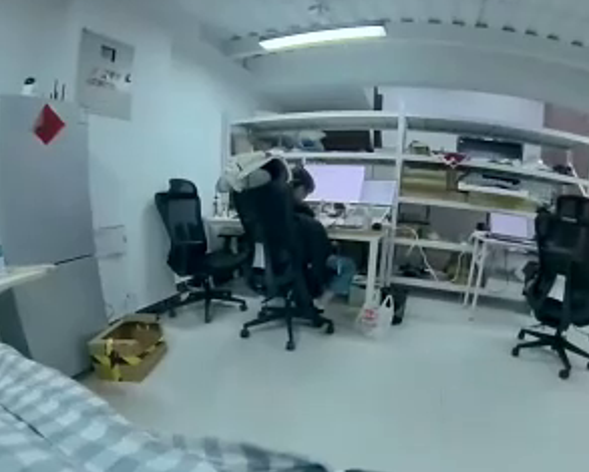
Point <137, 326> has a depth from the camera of 71.1 inches.
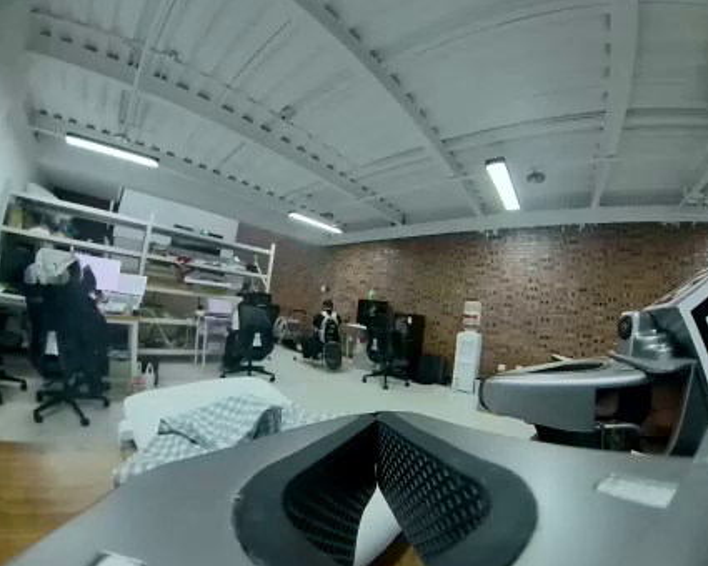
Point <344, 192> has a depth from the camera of 134.9 inches.
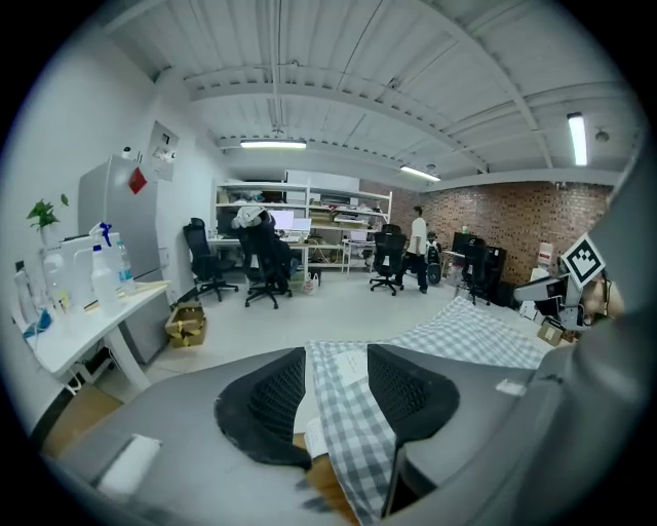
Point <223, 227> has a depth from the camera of 98.7 inches.
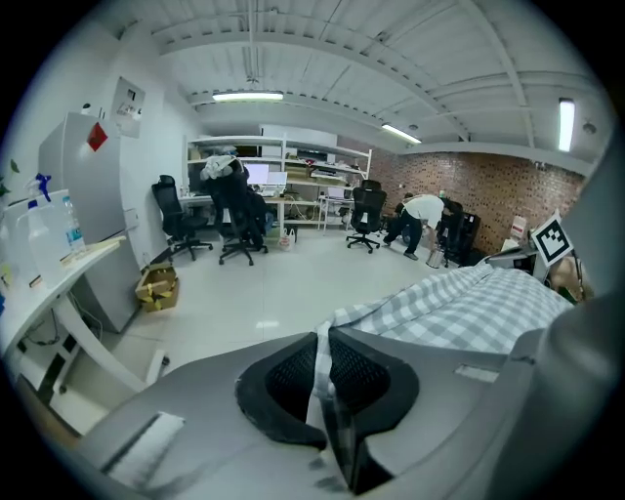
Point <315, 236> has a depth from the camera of 110.2 inches.
